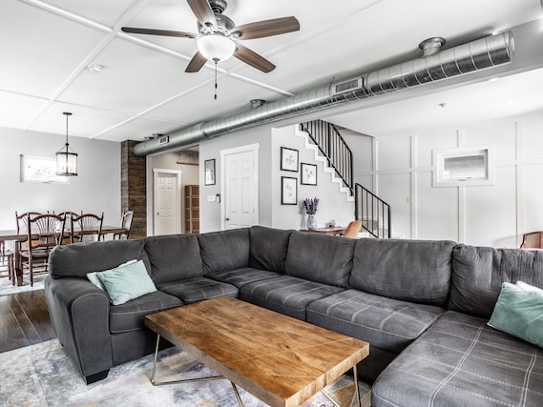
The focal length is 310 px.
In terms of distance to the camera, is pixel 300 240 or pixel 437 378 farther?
pixel 300 240

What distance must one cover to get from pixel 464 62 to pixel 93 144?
7.24m

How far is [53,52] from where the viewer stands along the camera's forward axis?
304 centimetres

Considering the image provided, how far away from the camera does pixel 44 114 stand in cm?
517

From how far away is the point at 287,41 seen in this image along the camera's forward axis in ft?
9.26

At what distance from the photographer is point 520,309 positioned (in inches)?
68.1

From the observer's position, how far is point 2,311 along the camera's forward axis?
11.5ft

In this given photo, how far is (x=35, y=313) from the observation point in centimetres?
344

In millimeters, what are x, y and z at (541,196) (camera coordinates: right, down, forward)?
(4515, -111, 5163)

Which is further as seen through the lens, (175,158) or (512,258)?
(175,158)

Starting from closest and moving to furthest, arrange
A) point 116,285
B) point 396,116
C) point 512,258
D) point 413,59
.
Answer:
point 512,258
point 116,285
point 413,59
point 396,116

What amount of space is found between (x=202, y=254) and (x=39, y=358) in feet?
5.08

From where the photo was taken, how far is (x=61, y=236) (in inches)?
173

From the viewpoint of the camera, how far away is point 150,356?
2449 mm

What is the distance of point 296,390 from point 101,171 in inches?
292

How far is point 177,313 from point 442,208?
5.83 meters

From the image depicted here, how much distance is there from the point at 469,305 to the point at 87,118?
5972mm

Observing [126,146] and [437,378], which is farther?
[126,146]

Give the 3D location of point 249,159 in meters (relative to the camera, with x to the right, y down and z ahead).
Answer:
(-0.36, -0.73, 5.23)

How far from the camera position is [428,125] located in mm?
5931

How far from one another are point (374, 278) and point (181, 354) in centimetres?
166

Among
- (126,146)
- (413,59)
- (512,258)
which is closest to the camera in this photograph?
(512,258)

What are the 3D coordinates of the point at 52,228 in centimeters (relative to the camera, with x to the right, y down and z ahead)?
(-352, 40, 507)
